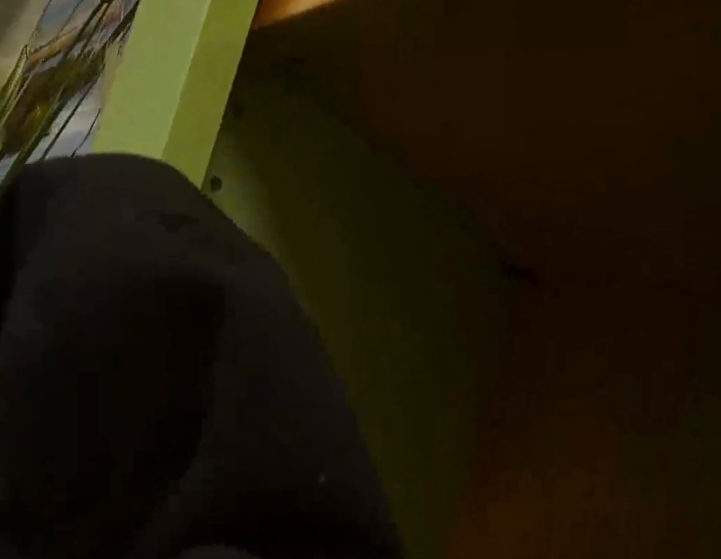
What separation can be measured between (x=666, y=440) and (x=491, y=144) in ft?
0.61

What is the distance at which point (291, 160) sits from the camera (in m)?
0.29

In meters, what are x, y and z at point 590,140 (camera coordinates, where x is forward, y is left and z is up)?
(0.281, -0.085, 0.051)

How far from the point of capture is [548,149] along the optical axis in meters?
0.29

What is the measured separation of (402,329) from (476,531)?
13.8cm

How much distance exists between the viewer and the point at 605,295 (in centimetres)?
42.5

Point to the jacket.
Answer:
(98, 378)

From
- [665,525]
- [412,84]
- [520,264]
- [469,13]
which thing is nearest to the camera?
[469,13]

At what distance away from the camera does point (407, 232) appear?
0.36 meters

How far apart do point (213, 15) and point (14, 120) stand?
991mm

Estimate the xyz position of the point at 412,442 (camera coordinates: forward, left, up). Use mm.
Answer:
(374, -31, -85)

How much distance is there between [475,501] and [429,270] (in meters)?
0.14

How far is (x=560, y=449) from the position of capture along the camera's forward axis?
402 millimetres

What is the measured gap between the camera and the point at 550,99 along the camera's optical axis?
0.853 feet

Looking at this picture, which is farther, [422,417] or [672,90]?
[422,417]

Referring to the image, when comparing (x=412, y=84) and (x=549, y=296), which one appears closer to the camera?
(x=412, y=84)

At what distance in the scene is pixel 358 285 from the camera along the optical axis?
0.33 metres

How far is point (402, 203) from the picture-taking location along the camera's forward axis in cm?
35.6
